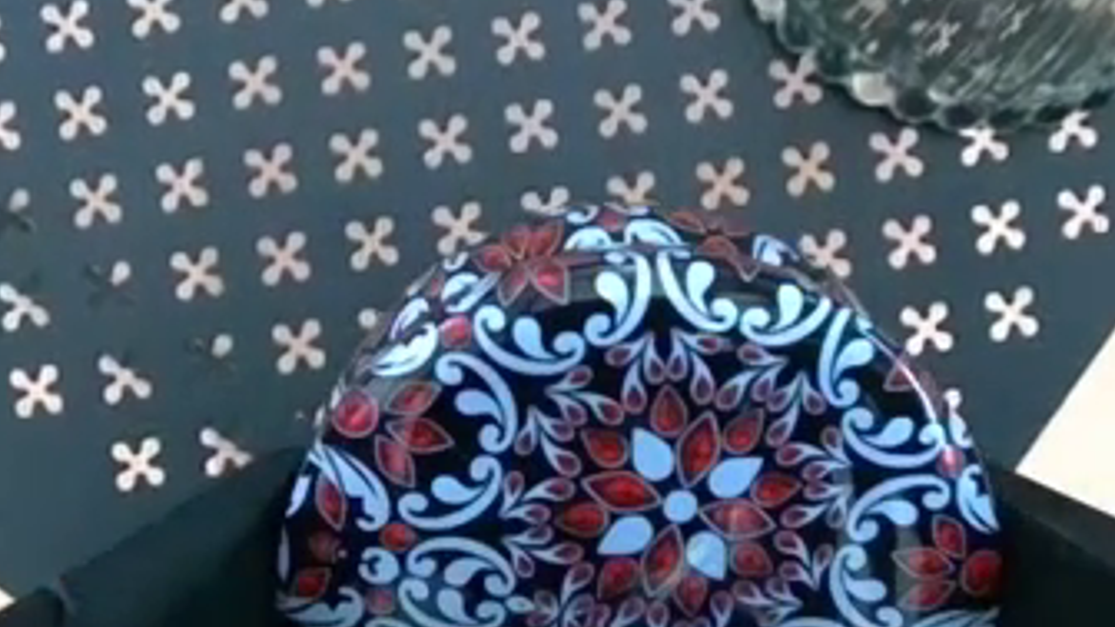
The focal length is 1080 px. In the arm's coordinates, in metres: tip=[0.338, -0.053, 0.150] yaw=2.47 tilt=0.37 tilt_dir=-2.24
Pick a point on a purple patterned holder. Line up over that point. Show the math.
Purple patterned holder: at (638, 562)
Going straight down, the gripper lands at: (636, 507)
Offset right in the picture ≈ -0.002 m
Offset up in the picture ≈ 0.000 m
Picture right, in the arm's axes = (cos(yaw), sin(yaw)) = (cos(2.47), sin(2.47)) = (-0.783, 0.622)
Picture up, in the arm's axes = (-sin(yaw), cos(yaw)) = (-0.622, -0.783)
Move = offset right × picture right + offset up × picture up = -0.002 × (-0.783, 0.622) + 0.000 × (-0.622, -0.783) = (0.002, -0.001) m
New position = tip + move = (0.338, -0.053) + (0.002, -0.001) = (0.340, -0.054) m
Length of the move = √(0.002² + (-0.001)²) = 0.002 m
Already lined up (within 0.02 m)? 0.002 < 0.02, so yes
